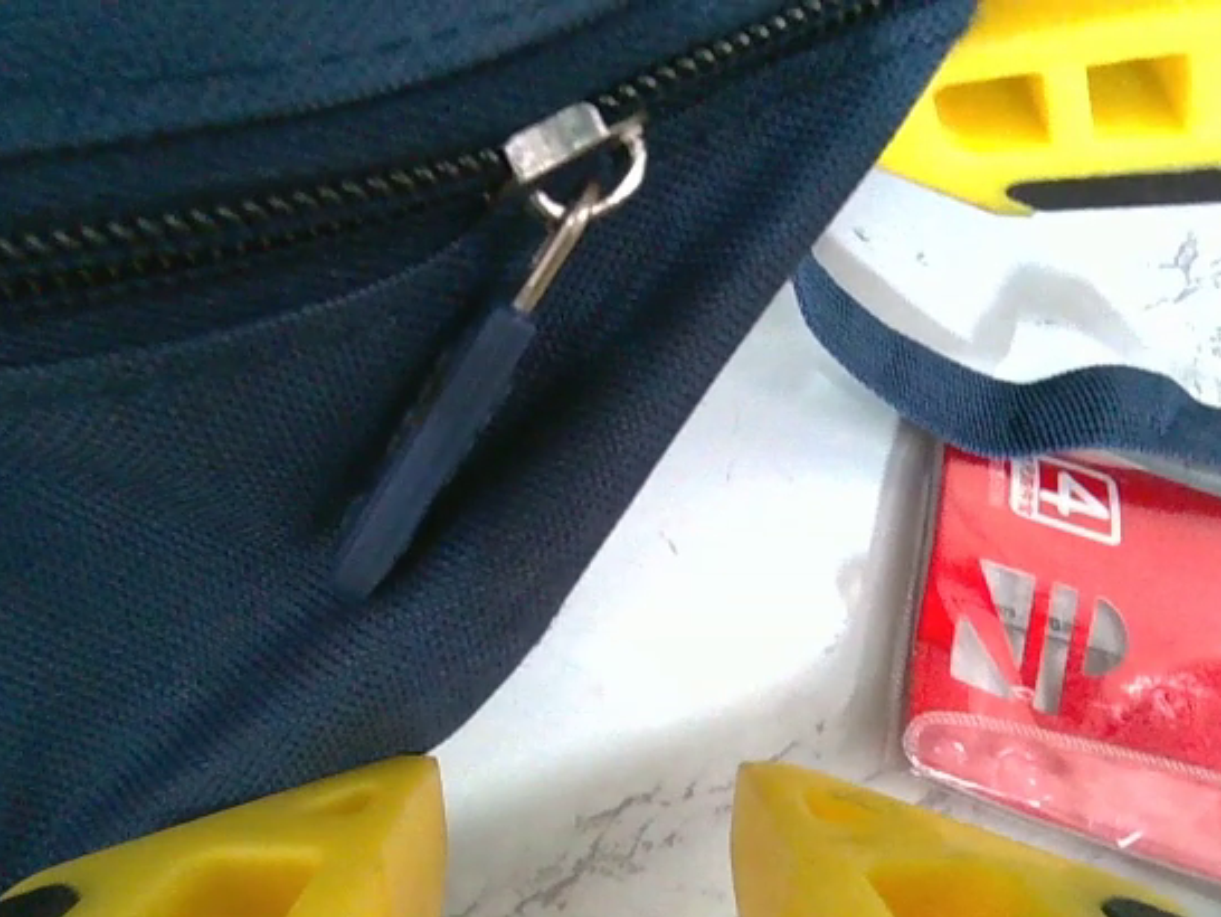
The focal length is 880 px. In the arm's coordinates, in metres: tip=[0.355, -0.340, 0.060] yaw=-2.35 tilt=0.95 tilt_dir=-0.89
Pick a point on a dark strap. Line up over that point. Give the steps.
Dark strap: at (1117, 408)
Where the gripper would land: (544, 844)
Error right in the picture ≈ 0.102 m
Error up in the picture ≈ 0.078 m
Picture right, in the arm's axes = (cos(yaw), sin(yaw)) = (cos(-2.35), sin(-2.35)) = (-0.703, -0.711)
Picture up, in the arm's axes = (-sin(yaw), cos(yaw)) = (0.711, -0.703)
Move = error right × picture right + error up × picture up = 0.102 × (-0.703, -0.711) + 0.078 × (0.711, -0.703) = (-0.016, -0.127) m
Target = tip + move = (0.355, -0.340) + (-0.016, -0.127) = (0.339, -0.467) m
Distance to move = √((-0.016)² + (-0.127)²) = 0.128 m
Lined up to begin with (within 0.02 m)? 0.128 ≥ 0.02, so no
